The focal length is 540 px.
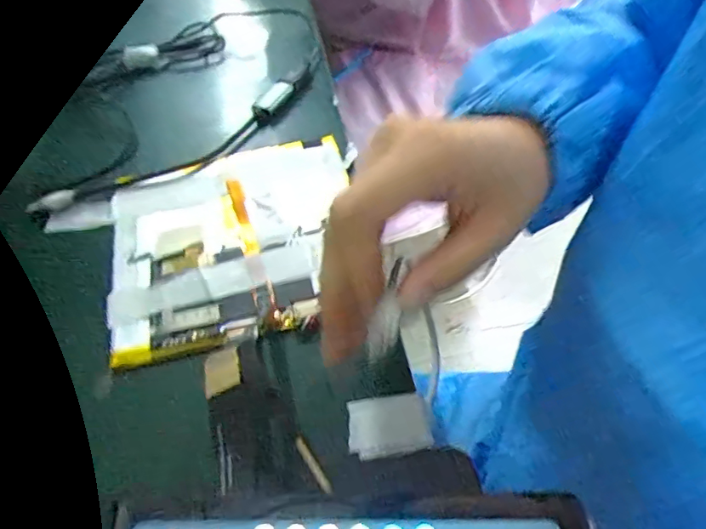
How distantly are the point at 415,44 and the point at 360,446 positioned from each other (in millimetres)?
513

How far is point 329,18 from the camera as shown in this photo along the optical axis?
0.625 m

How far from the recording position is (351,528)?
0.169 m

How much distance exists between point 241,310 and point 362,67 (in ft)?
1.639

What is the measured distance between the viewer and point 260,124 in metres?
0.342

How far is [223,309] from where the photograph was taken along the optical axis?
9.84 inches

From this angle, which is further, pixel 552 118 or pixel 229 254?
pixel 229 254

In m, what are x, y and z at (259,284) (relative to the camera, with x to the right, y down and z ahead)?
(-0.044, 0.009, 0.253)

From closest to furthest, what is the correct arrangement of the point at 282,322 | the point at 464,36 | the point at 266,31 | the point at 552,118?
the point at 552,118 < the point at 282,322 < the point at 266,31 < the point at 464,36

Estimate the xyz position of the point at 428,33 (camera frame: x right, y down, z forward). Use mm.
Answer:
(76, -232, 539)

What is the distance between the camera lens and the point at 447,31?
0.540 m

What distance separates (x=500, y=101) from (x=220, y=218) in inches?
6.03

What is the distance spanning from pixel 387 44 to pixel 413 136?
21.32 inches

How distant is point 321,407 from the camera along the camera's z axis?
0.224 metres

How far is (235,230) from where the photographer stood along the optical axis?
0.924 feet

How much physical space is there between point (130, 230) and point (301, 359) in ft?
0.411

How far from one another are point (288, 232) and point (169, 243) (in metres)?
0.064

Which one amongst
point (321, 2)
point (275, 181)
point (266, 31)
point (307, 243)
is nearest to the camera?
point (307, 243)

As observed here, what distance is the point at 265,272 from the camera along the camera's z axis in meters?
0.258

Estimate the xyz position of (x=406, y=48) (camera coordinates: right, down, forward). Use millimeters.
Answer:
(65, -264, 653)

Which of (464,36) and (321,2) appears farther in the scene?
(321,2)

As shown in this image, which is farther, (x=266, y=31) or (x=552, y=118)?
(x=266, y=31)

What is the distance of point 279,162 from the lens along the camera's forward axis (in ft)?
1.014
